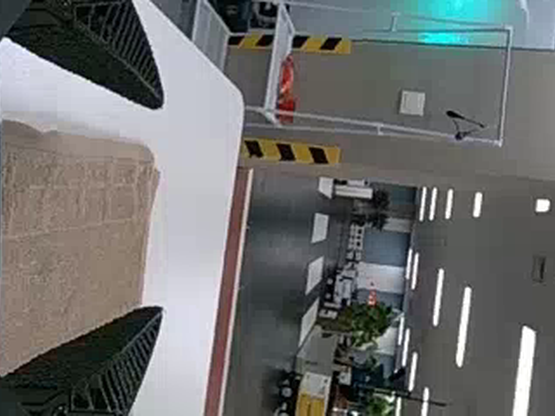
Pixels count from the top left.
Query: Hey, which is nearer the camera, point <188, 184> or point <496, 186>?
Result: Point <188, 184> is closer to the camera.
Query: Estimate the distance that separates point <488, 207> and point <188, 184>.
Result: About 19 feet apart.
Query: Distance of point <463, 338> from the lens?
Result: Maybe 19 feet.
